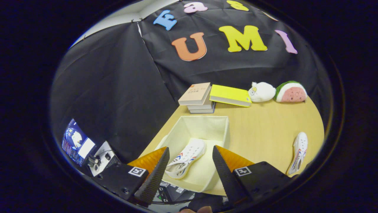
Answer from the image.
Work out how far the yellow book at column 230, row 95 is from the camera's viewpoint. ~54.1 centimetres
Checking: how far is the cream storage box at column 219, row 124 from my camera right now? ~33.6 centimetres
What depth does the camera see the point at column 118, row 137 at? ~65.3 centimetres
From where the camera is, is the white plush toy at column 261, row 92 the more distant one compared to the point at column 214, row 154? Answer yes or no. Yes
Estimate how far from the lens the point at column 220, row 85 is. ~83.9 centimetres
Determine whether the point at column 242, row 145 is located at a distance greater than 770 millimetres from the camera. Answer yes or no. No
